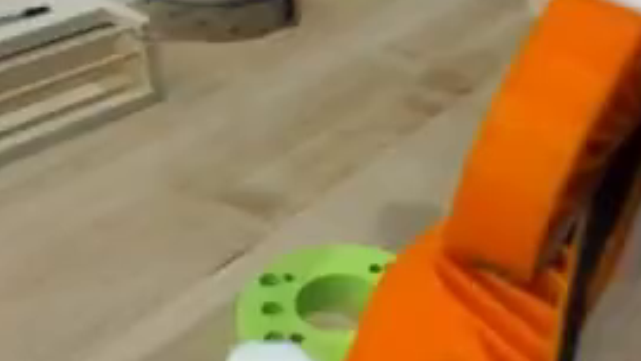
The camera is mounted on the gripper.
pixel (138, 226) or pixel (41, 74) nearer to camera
Pixel (138, 226).

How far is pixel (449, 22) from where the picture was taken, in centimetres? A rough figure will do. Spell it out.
Sixty-eight centimetres.

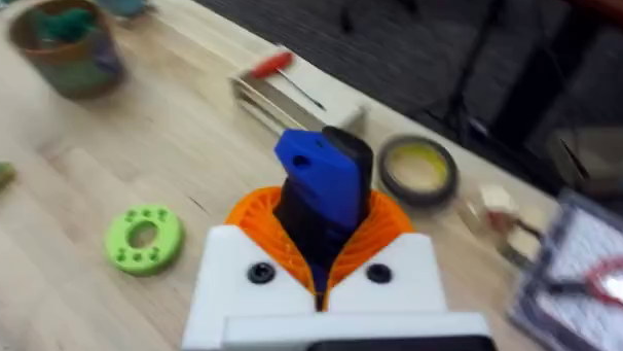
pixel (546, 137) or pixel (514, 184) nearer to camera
Pixel (514, 184).

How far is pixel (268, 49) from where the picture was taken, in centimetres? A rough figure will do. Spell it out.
Sixty-eight centimetres.

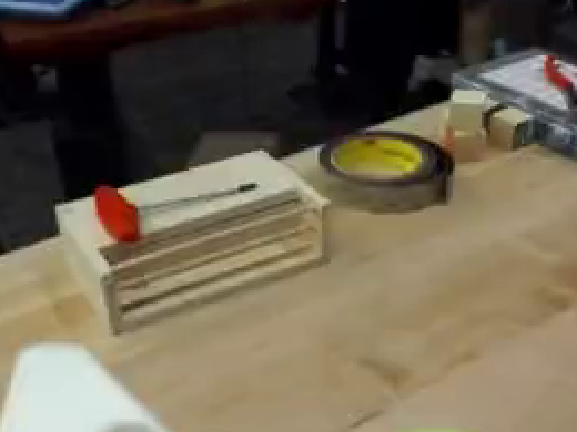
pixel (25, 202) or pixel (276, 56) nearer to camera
Pixel (25, 202).

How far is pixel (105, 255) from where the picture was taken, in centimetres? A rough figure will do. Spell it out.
Fifty-six centimetres.

